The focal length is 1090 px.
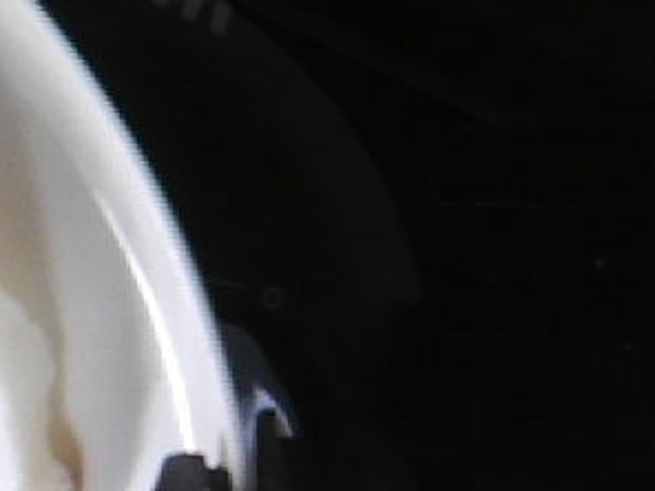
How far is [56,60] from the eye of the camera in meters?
0.164

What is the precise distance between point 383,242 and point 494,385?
2.7 centimetres

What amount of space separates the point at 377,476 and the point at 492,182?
5.0 centimetres

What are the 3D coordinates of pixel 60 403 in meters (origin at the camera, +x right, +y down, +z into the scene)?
(-0.032, 0.019, 0.130)

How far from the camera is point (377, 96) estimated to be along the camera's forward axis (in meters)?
0.169

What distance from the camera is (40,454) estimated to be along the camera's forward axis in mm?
129

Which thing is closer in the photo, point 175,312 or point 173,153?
point 175,312

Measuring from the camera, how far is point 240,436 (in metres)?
0.116

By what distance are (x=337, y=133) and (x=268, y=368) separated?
0.039 m

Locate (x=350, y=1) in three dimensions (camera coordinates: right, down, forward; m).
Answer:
(0.003, -0.037, 0.168)

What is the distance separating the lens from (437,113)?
0.168 m

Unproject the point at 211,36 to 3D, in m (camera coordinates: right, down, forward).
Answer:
(-0.018, -0.033, 0.172)

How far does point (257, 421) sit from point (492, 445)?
0.119ft

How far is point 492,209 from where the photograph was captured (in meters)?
0.168

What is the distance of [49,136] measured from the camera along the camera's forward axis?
0.410 feet

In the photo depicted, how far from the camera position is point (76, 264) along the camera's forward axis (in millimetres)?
128

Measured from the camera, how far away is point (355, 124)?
17.0 cm

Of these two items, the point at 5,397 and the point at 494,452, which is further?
the point at 494,452

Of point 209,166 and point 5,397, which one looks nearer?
point 5,397

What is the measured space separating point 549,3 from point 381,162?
0.110 feet

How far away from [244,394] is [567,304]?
52 millimetres
